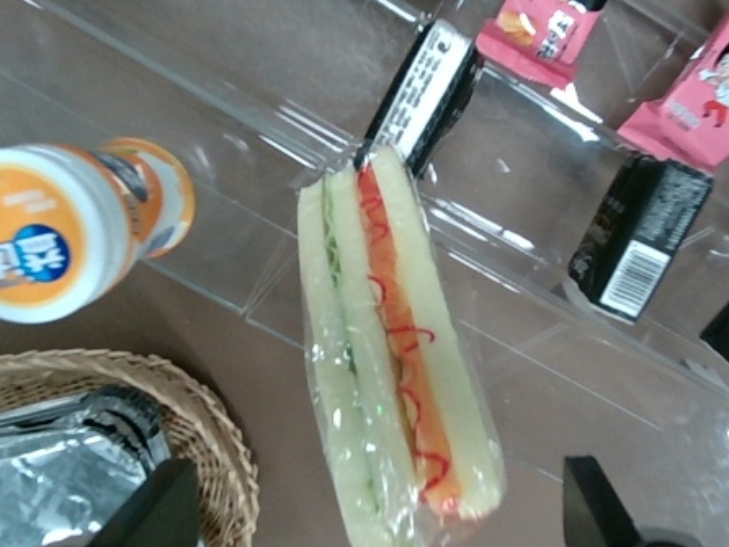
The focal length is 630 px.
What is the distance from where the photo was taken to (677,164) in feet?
0.861

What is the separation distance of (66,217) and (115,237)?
0.015 m

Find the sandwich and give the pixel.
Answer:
(391, 369)

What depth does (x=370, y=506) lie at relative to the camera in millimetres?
191

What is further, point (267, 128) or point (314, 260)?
point (267, 128)

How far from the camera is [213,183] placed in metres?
0.424

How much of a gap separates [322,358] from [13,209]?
0.105 meters

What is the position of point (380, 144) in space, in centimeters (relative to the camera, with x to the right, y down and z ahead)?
(0.7, -5.6, 27.0)

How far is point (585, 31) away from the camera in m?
0.320

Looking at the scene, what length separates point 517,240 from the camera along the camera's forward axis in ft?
1.357

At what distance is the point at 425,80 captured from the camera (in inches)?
10.33

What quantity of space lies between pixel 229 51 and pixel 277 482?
1.001 ft

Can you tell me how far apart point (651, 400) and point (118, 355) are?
0.370 metres

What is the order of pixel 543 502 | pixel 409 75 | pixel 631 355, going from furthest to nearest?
pixel 543 502 > pixel 631 355 > pixel 409 75

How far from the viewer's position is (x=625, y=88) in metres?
0.381

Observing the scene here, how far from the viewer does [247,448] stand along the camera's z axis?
0.473 meters

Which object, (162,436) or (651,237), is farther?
(162,436)

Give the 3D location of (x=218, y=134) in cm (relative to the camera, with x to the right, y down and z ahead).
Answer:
(-9.4, -9.0, 41.5)
